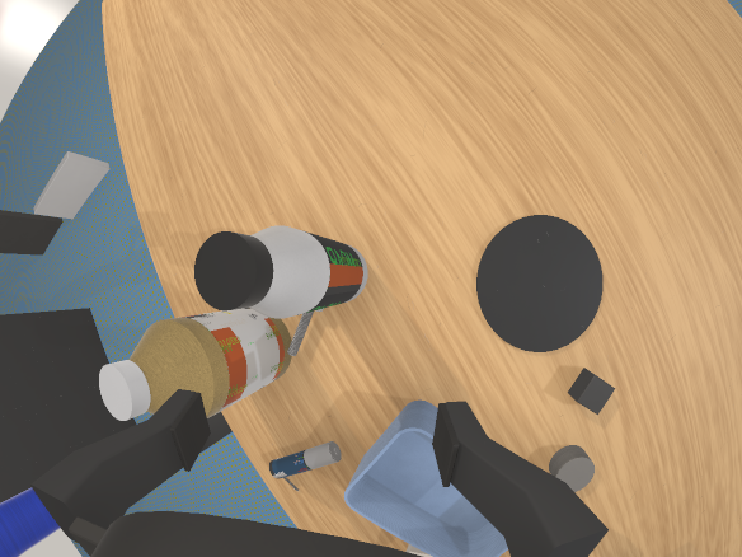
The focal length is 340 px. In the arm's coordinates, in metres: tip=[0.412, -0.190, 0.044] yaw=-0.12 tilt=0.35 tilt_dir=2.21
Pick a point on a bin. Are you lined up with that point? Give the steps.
Bin: at (419, 495)
Spot straight below the gripper: (381, 350)
Gap right in the image ≈ 0.036 m
Gap up in the image ≈ -0.126 m
Image right, in the arm's axes = (cos(yaw), sin(yaw)) = (cos(-0.12), sin(-0.12)) = (0.993, -0.120)
Image up, in the arm's axes = (-sin(yaw), cos(yaw)) = (0.120, 0.993)
Move = gap right × image right + gap up × image up = 0.036 × (0.993, -0.120) + (-0.126) × (0.120, 0.993) = (0.021, -0.129) m
Goal = tip + move = (0.412, -0.190) + (0.021, -0.129) = (0.433, -0.319) m
Length of the move = √(0.021² + (-0.129)²) = 0.131 m
Lined up (within 0.02 m)? 0.131 ≥ 0.02, so no
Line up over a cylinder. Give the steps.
Cylinder: at (572, 467)
Spot straight below the gripper: (381, 350)
Gap right in the image ≈ 0.153 m
Gap up in the image ≈ -0.085 m
Image right, in the arm's axes = (cos(yaw), sin(yaw)) = (cos(-0.12), sin(-0.12)) = (0.993, -0.120)
Image up, in the arm's axes = (-sin(yaw), cos(yaw)) = (0.120, 0.993)
Move = gap right × image right + gap up × image up = 0.153 × (0.993, -0.120) + (-0.085) × (0.120, 0.993) = (0.142, -0.103) m
Goal = tip + move = (0.412, -0.190) + (0.142, -0.103) = (0.554, -0.293) m
Length of the move = √(0.142² + (-0.103)²) = 0.175 m
Already lined up (within 0.02 m)? 0.175 ≥ 0.02, so no
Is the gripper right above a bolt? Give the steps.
Bolt: at (300, 332)
Spot straight below the gripper: (381, 350)
Gap right in the image ≈ -0.061 m
Gap up in the image ≈ 0.012 m
Image right, in the arm's axes = (cos(yaw), sin(yaw)) = (cos(-0.12), sin(-0.12)) = (0.993, -0.120)
Image up, in the arm's axes = (-sin(yaw), cos(yaw)) = (0.120, 0.993)
Move = gap right × image right + gap up × image up = -0.061 × (0.993, -0.120) + 0.012 × (0.120, 0.993) = (-0.059, 0.019) m
Goal = tip + move = (0.412, -0.190) + (-0.059, 0.019) = (0.353, -0.171) m
Length of the move = √((-0.059)² + 0.019²) = 0.062 m
Lined up (within 0.02 m)? 0.062 ≥ 0.02, so no
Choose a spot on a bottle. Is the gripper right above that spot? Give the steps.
Bottle: at (281, 272)
Spot straight below the gripper: (381, 350)
Gap right in the image ≈ -0.020 m
Gap up in the image ≈ 0.057 m
Image right, in the arm's axes = (cos(yaw), sin(yaw)) = (cos(-0.12), sin(-0.12)) = (0.993, -0.120)
Image up, in the arm's axes = (-sin(yaw), cos(yaw)) = (0.120, 0.993)
Move = gap right × image right + gap up × image up = -0.020 × (0.993, -0.120) + 0.057 × (0.120, 0.993) = (-0.013, 0.059) m
Goal = tip + move = (0.412, -0.190) + (-0.013, 0.059) = (0.399, -0.131) m
Length of the move = √((-0.013)² + 0.059²) = 0.060 m
Lined up (within 0.02 m)? 0.060 ≥ 0.02, so no
